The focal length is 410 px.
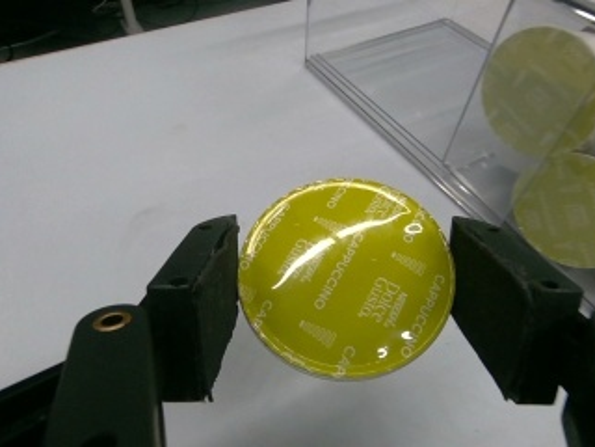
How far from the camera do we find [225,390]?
201 mm

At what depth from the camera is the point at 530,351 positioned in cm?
7.1

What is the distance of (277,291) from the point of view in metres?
0.096

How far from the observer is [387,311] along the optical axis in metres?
0.093

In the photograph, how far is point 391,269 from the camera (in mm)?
95

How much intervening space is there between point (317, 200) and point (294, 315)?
3.0 centimetres

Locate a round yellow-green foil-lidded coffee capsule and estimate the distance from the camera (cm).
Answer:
[346, 278], 9.5 cm

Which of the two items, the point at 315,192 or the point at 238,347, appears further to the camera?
the point at 238,347

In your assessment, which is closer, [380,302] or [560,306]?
[560,306]

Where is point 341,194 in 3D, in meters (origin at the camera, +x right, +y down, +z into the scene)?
(0.011, -0.007, 0.105)

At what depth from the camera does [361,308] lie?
93mm

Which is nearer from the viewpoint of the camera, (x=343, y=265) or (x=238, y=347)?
(x=343, y=265)

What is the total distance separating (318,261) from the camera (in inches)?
3.82

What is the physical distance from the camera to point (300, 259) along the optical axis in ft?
0.320

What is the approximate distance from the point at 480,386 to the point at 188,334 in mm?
195

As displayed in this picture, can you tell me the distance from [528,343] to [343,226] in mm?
47

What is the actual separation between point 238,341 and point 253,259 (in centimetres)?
13.0

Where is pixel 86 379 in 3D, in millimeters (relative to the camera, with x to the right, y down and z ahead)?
(-28, 21, 54)
